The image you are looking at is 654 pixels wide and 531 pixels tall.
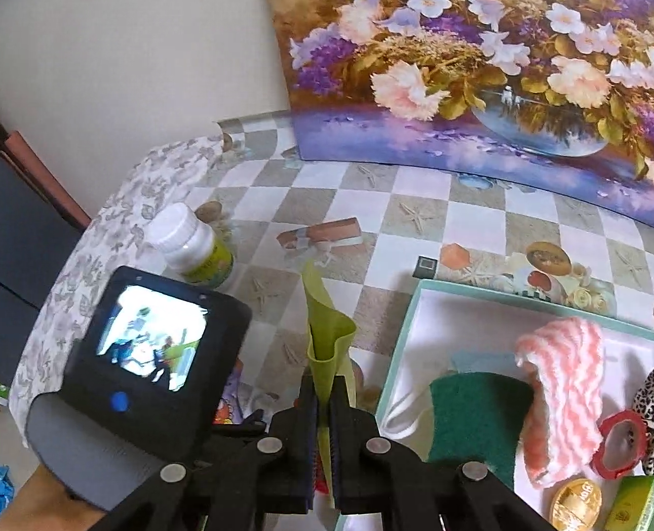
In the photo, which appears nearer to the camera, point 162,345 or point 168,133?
point 162,345

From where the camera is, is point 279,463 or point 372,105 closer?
point 279,463

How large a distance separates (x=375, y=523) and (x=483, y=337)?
0.173 metres

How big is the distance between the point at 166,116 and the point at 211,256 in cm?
49.5

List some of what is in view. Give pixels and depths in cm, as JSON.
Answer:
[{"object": "green cloth", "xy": [326, 351], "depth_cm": 12.0}]

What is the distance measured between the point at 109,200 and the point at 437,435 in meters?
0.737

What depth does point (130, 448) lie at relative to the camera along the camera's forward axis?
3.56 inches

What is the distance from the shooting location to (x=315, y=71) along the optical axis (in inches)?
12.90

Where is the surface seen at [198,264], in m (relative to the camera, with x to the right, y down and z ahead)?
(-0.124, -0.003, 0.284)

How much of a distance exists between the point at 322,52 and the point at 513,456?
1.395ft

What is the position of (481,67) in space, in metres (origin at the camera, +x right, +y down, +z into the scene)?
(0.161, -0.215, 0.251)

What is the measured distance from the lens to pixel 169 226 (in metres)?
0.258

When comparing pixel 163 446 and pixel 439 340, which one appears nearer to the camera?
pixel 163 446

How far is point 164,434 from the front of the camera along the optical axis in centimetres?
9.9

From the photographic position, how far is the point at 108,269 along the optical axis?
0.426m

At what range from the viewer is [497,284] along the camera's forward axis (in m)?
0.257

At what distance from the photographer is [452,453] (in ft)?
0.518

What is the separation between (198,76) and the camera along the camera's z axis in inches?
18.47
